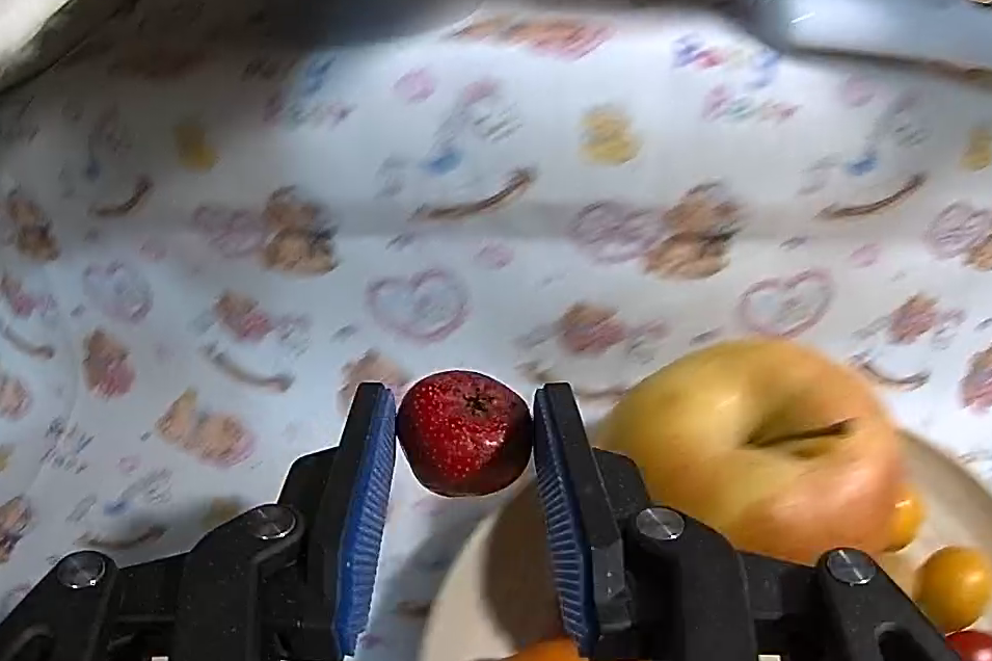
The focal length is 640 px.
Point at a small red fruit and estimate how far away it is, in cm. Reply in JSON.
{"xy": [465, 428], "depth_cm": 11.2}
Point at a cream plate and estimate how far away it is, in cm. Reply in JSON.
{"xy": [494, 602], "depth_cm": 16.2}
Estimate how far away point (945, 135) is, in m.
0.160
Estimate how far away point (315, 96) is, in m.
0.185
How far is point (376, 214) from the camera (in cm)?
20.3
